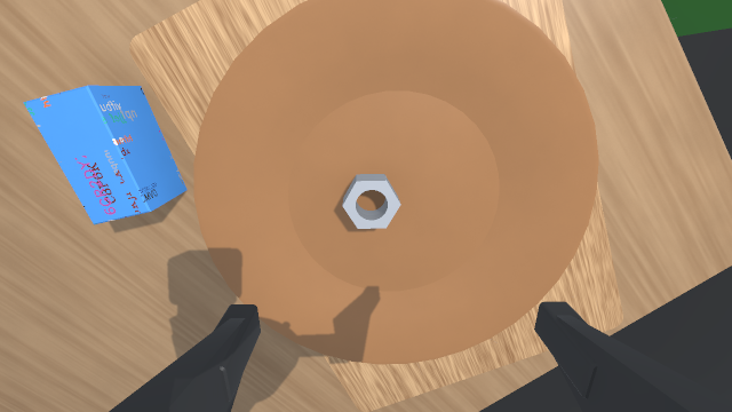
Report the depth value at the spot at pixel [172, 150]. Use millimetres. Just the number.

208

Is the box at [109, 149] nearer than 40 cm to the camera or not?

yes

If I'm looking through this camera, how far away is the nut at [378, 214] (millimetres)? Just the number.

211

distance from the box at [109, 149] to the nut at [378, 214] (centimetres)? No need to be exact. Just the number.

15

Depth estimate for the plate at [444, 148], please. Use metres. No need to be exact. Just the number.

0.21

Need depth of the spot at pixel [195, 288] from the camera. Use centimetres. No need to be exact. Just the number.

24

